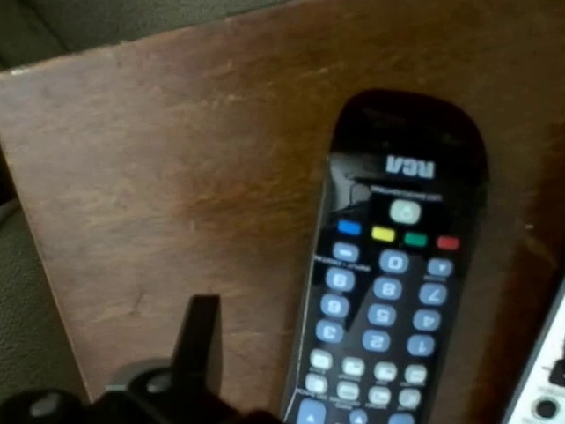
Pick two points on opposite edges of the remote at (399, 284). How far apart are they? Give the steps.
Actual span: about 4.7 cm
Opposite edges: (309, 262), (458, 299)
Apparent span = sqrt((458 - 309)^2 + (299 - 262)^2) = 154 px
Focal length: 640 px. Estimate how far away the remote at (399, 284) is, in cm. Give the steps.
Depth = focal length * actual span / apparent span = 640 * 4.7 / 154 = 19.5 cm
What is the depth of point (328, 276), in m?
0.194
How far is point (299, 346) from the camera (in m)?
0.205
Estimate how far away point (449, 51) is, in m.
0.204
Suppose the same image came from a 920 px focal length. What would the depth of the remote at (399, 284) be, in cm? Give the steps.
Depth = focal length * actual span / apparent span = 920 * 4.7 / 154 = 28.1 cm
